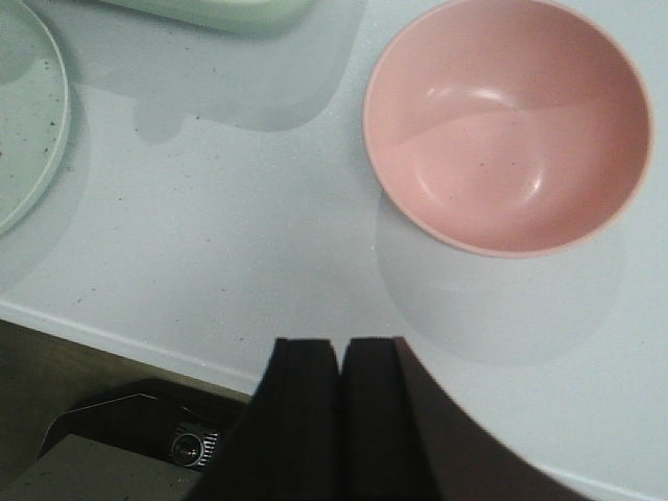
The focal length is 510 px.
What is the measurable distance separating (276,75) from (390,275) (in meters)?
0.142

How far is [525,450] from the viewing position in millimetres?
263

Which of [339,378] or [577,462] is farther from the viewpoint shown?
[577,462]

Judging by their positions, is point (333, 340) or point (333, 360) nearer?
point (333, 360)

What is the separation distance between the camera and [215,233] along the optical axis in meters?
0.295

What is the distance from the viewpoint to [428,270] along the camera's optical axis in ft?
0.937

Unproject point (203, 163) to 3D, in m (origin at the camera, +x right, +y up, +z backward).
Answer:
(-0.076, 0.045, -0.306)

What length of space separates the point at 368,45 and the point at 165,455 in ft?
2.522

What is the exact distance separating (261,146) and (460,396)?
0.179 m

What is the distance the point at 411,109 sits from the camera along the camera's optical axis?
0.286 metres

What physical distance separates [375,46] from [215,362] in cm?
21.1

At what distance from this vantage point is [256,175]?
0.303 meters

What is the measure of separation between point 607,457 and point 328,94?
24.8 cm

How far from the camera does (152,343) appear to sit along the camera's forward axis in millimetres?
282

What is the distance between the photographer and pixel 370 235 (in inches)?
11.49

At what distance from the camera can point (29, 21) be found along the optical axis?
1.030 feet

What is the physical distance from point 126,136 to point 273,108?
90mm

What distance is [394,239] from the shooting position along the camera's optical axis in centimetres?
29.1

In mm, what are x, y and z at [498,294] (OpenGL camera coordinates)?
(91, -31, -281)

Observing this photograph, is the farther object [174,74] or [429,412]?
[174,74]

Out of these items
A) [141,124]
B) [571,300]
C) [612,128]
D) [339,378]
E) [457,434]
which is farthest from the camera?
[141,124]

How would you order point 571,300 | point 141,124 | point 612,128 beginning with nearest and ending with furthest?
point 612,128
point 571,300
point 141,124

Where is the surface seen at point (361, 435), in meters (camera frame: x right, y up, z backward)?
(0.005, -0.032, -0.083)
